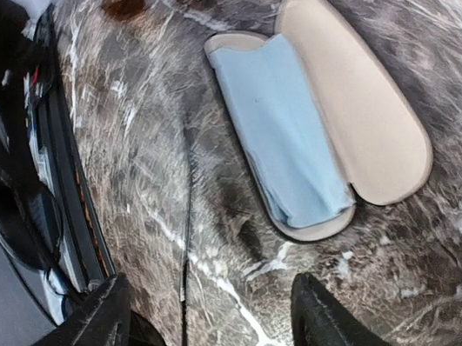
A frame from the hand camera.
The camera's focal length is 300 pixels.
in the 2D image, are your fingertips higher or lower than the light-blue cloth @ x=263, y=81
lower
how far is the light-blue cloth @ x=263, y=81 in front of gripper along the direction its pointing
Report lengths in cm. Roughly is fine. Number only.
15
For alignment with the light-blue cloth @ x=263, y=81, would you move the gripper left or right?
right
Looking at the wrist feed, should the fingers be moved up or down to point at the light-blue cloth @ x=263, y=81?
up
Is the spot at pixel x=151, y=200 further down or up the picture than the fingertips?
up
